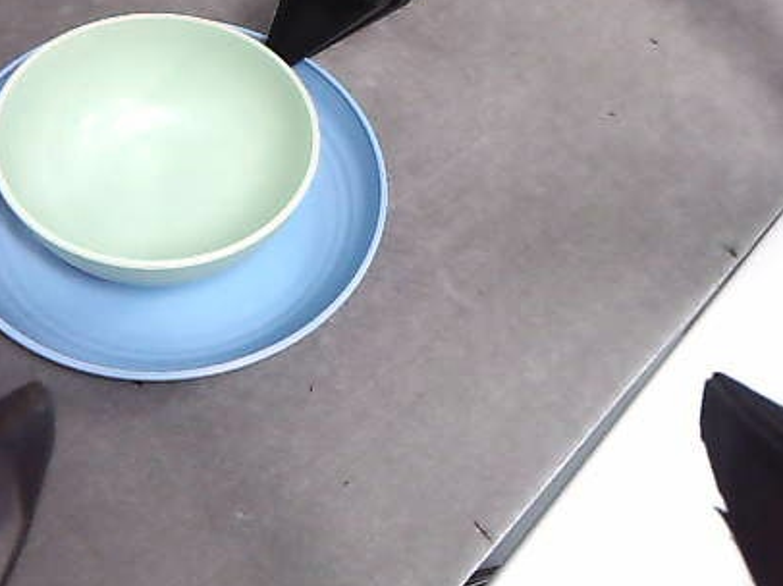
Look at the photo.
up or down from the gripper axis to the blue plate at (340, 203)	Down
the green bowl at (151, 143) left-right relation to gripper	Left
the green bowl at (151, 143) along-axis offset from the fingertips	322 mm
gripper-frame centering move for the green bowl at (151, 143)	118 mm to the left / 62 mm down
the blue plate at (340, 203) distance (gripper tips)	318 mm
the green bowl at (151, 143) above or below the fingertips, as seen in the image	Above
